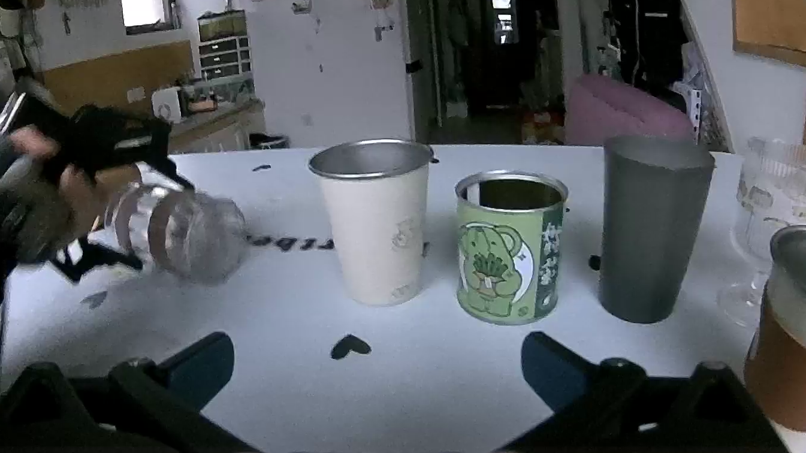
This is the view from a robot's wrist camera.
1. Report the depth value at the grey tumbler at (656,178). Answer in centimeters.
20.7 cm
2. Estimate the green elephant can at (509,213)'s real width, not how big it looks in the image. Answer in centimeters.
6.3 cm
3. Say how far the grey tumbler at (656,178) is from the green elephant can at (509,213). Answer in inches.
3.4 in
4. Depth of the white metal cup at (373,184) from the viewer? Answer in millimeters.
254 mm
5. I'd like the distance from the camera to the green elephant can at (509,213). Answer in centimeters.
24.1 cm
